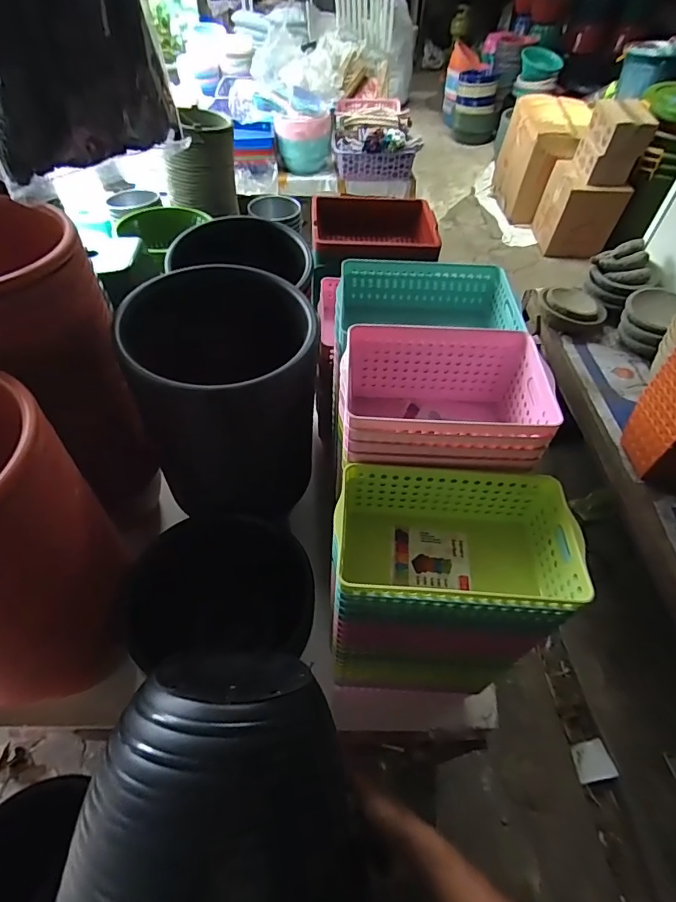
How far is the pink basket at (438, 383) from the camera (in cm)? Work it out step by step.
Endpoints: (340, 365), (555, 392)
Actual size ~ 30.8 cm
Apparent size = sqrt((555 - 340)**2 + (392 - 365)**2) = 217 px
Focal length ~ 450 px
Distance = focal length * actual size / apparent size = 450 * 30.8 / 217 = 63.9 cm
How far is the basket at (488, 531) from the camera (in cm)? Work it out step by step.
Endpoints: (332, 537), (586, 553)
Actual size ~ 33.0 cm
Apparent size = sqrt((586 - 332)**2 + (553 - 537)**2) = 255 px
Distance = focal length * actual size / apparent size = 450 * 33.0 / 255 = 58.2 cm
